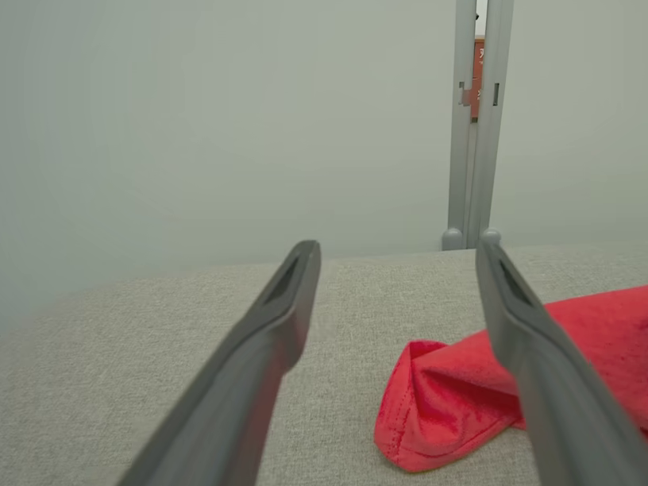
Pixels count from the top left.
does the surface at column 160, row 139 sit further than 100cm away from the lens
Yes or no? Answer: no
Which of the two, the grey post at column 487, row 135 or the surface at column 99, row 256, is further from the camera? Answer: the surface at column 99, row 256
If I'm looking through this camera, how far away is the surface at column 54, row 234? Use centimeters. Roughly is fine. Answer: roughly 76cm
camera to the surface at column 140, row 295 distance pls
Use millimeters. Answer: roughly 398mm
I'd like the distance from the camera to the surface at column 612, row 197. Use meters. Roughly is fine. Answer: roughly 0.63m
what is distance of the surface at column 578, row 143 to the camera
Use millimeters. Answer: roughly 595mm
